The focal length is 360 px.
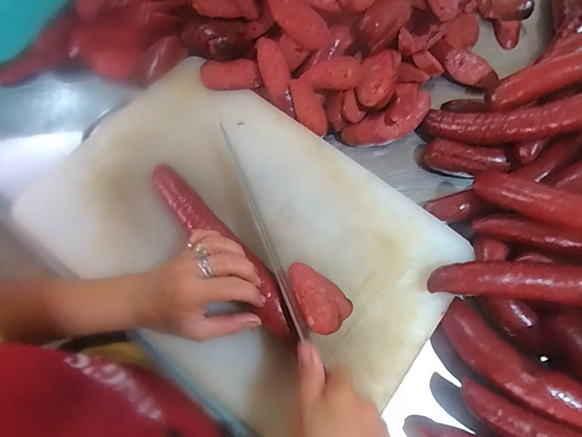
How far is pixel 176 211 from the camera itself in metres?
0.37

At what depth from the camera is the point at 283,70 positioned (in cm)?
45.9

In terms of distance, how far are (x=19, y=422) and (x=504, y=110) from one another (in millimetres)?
502

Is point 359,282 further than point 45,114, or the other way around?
point 45,114

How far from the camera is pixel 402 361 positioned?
0.36 metres

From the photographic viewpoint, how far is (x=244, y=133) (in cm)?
44.7

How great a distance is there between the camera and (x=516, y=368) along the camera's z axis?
0.32 m

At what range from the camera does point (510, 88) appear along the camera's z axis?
415 mm

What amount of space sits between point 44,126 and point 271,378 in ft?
1.34

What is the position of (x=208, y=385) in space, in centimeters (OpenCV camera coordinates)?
(-8.1, 16.4, 35.0)

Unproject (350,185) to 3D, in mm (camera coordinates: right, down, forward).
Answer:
(70, -38, 424)

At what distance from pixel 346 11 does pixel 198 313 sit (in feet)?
1.26

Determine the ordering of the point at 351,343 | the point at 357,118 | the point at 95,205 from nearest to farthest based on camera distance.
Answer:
the point at 351,343 < the point at 95,205 < the point at 357,118

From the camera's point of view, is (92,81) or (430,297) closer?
(430,297)

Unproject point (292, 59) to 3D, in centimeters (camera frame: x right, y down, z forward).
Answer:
(0.2, -20.1, 46.7)

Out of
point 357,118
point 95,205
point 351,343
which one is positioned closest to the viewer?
point 351,343

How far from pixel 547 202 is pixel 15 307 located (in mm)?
492

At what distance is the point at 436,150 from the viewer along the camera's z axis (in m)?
0.45

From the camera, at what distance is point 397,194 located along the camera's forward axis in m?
0.43

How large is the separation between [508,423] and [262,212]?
310mm

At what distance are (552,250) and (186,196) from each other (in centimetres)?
38.0

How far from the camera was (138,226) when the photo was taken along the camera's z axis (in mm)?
402
